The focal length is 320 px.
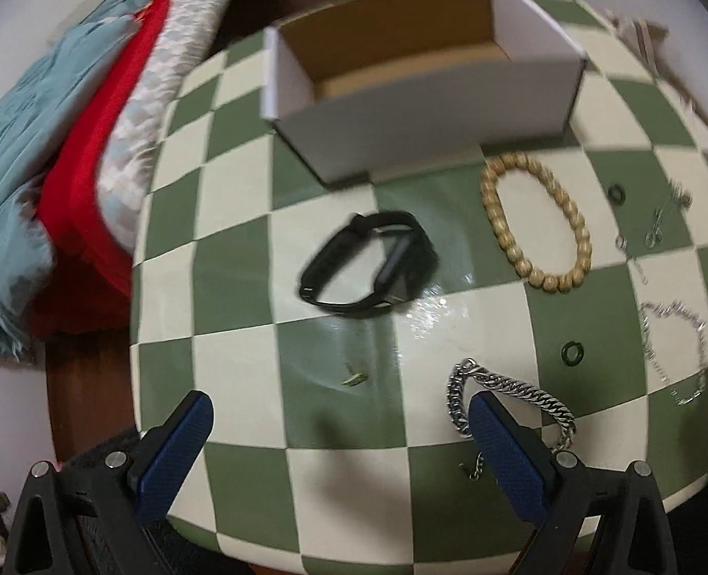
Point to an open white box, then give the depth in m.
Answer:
[419,103], 0.140 m

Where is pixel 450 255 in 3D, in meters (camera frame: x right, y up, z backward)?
(0.054, 0.018, -0.169)

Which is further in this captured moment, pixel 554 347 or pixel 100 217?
pixel 100 217

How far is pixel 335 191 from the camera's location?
20.0cm

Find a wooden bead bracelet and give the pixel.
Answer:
(537,221)

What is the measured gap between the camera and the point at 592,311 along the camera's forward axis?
0.448 feet

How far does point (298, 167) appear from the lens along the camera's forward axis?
0.705ft

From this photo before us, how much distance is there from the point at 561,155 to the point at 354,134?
0.135 m

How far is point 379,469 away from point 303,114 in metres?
0.192

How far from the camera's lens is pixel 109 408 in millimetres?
831

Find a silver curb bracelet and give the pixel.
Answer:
(511, 399)

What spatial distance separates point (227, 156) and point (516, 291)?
24.7 cm

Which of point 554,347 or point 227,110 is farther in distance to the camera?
point 227,110

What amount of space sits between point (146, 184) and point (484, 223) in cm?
33.4

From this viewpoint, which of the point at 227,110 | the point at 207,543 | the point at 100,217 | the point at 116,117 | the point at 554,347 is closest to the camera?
the point at 554,347

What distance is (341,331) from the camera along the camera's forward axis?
17.8 cm

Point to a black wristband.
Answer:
(370, 267)

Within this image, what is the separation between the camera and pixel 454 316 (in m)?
0.161

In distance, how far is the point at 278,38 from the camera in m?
0.170

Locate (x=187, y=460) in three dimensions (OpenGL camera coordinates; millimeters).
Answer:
(-52, -55, -78)

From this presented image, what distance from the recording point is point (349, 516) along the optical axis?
5.90 inches
